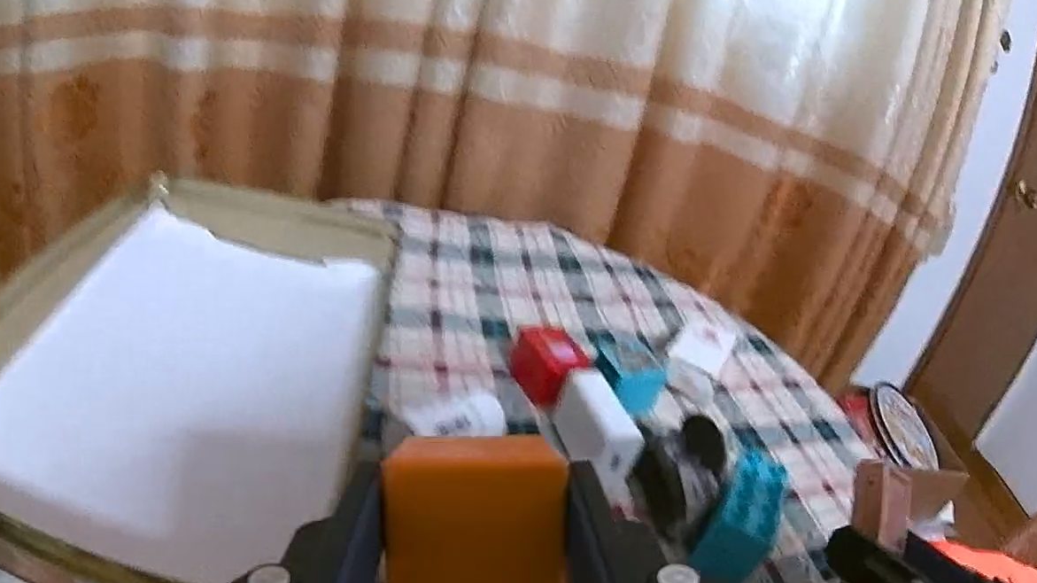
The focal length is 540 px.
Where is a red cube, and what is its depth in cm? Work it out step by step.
Pixel: (544, 355)
Edge pixels: (521, 386), (568, 334)
Apparent size = √((568 − 521)² + (386 − 334)²) = 70 px
Actual size ≈ 4.3 cm
Distance from the camera = focal length × actual size ÷ apparent size = 540 × 4.3 ÷ 70 = 33.2 cm
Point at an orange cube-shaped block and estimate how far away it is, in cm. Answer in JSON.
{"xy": [475, 511], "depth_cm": 10.8}
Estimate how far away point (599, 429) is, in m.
0.26
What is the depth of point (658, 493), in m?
0.26
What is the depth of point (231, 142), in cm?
52.7
